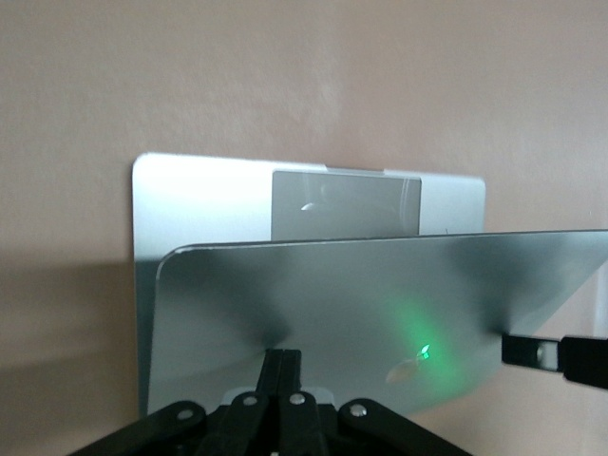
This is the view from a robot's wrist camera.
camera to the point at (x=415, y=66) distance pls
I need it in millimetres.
about 300 mm
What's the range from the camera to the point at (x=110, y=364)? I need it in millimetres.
about 212 mm
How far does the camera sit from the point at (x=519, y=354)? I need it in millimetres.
about 286 mm
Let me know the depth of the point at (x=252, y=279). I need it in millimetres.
about 138 mm
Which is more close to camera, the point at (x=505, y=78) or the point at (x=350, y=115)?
the point at (x=350, y=115)
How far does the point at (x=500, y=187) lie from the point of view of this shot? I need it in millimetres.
about 367 mm
